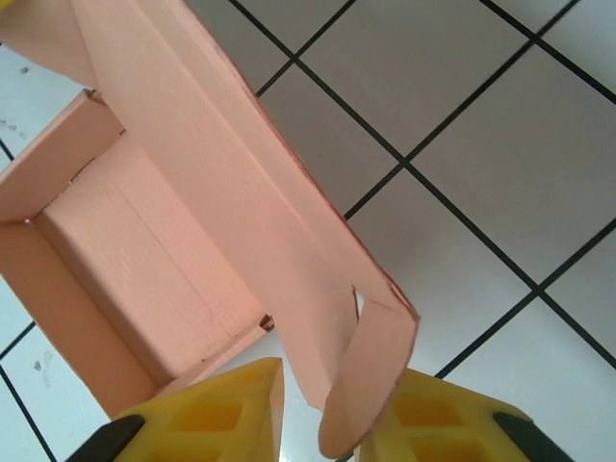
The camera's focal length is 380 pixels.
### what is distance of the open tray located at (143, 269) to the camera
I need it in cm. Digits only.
23.5

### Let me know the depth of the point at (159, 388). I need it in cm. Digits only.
23.7

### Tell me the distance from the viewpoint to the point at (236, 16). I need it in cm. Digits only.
25.8

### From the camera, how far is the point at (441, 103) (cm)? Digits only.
22.1

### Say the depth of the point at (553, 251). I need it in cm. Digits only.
20.0

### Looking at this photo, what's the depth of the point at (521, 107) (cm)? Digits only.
21.1

